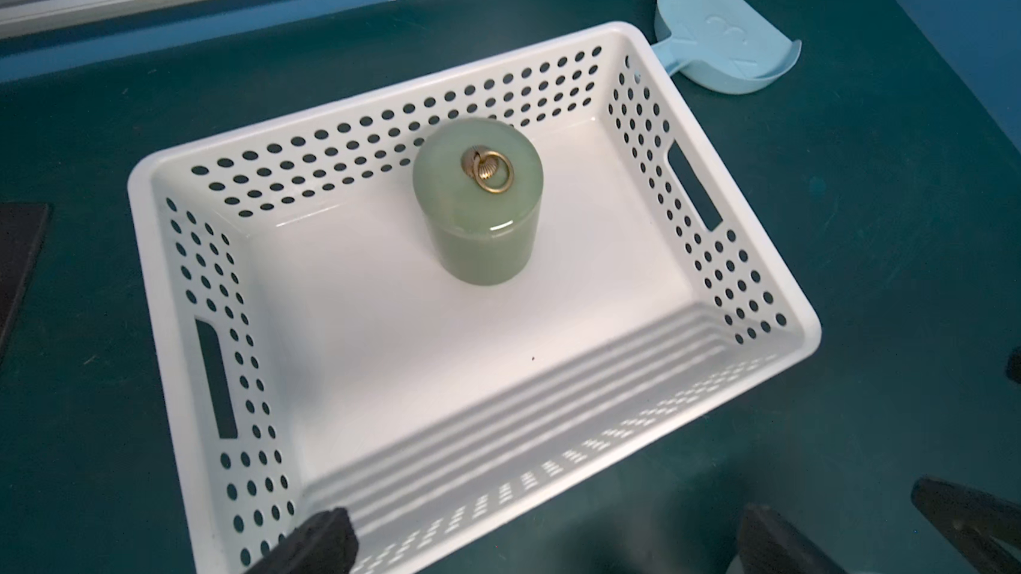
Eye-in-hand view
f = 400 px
Question: To bring the tea canister to the basket @ (790, 301), is the motion to the right or to the left in the image?
a. left
b. right
Answer: b

Question: For moving the tea canister to the basket @ (790, 301), state the direction in the image: up or down.
a. down
b. up
Answer: a

Question: Estimate the width of the basket @ (790, 301): is it below 0.81 m?
a. Yes
b. No
Answer: a

